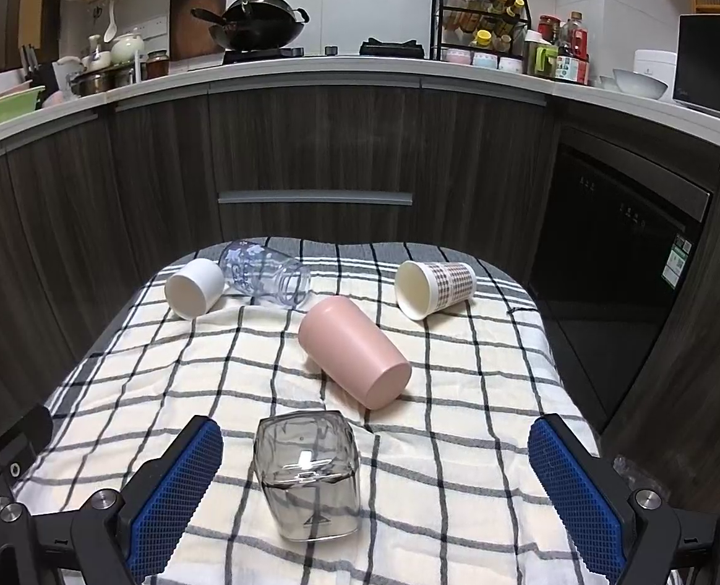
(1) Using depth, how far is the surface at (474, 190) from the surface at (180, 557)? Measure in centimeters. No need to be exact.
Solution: Roughly 108cm.
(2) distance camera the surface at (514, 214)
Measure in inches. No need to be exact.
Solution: Roughly 42in.
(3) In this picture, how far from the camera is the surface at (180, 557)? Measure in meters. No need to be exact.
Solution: Roughly 0.21m.
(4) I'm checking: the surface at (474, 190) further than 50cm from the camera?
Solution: Yes.
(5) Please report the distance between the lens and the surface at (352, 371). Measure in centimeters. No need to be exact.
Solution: Roughly 34cm.
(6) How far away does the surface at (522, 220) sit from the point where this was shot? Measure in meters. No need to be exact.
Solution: Roughly 1.08m.
